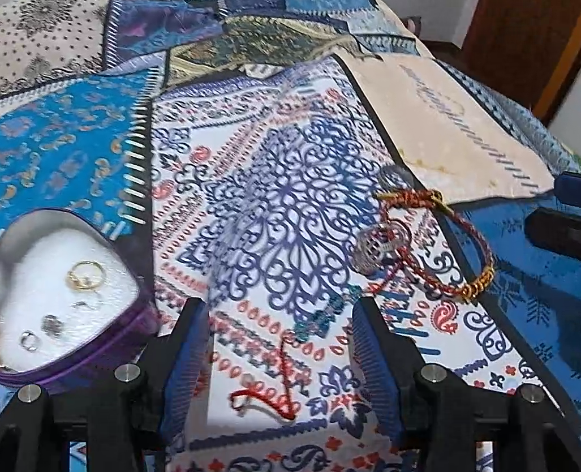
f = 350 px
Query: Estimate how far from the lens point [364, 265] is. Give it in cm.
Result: 15.5
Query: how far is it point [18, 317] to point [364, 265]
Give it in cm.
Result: 17.3
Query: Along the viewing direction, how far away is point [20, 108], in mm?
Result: 243
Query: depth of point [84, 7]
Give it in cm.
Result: 38.9
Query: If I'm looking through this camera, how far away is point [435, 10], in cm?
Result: 161.6
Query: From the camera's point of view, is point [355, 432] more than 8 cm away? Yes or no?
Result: yes
